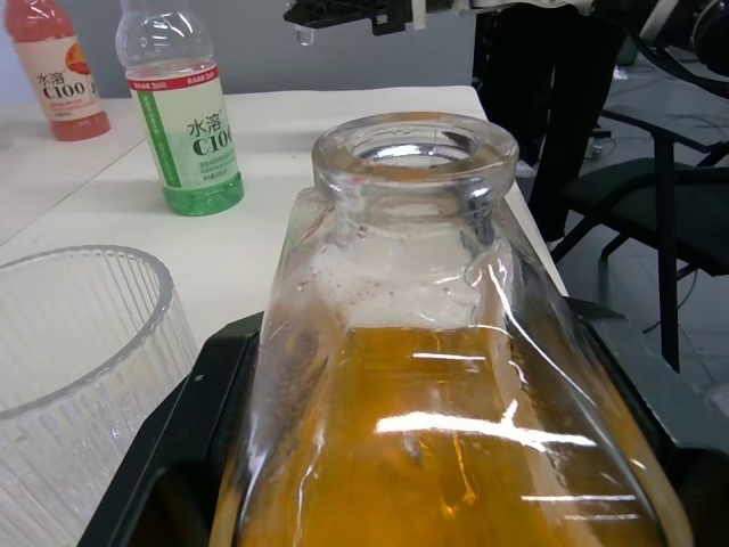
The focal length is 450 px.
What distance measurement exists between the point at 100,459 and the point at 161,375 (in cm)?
2.4

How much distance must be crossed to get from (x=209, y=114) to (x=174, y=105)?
2.4 cm

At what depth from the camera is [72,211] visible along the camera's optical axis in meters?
0.370

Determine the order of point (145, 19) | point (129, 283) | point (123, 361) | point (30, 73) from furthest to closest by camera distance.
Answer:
1. point (30, 73)
2. point (145, 19)
3. point (129, 283)
4. point (123, 361)

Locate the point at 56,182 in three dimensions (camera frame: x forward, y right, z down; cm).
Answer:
(42.0, -28.9, -8.6)

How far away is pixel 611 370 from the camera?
6.6cm

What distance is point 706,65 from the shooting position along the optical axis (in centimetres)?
32.3

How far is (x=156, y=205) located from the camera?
371mm

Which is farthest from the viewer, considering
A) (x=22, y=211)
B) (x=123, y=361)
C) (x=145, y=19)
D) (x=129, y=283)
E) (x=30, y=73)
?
(x=30, y=73)

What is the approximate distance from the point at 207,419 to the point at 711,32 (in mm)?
410

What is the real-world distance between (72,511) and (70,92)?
20.85 inches

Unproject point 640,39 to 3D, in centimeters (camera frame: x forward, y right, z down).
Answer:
(35.2, 22.0, -18.6)

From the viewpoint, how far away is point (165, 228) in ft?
1.114

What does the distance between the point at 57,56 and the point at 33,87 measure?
1.78 inches

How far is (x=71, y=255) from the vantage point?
0.142 meters

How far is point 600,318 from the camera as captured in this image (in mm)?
73

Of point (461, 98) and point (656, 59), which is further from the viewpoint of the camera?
point (461, 98)

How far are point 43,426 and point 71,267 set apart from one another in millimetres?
63

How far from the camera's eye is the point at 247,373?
7.3 cm

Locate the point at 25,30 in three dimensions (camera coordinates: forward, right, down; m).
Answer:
(0.463, -0.351, -0.253)

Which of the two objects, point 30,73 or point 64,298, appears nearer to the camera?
point 64,298

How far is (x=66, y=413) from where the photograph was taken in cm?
9.7

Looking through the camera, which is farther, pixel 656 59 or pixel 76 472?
pixel 656 59
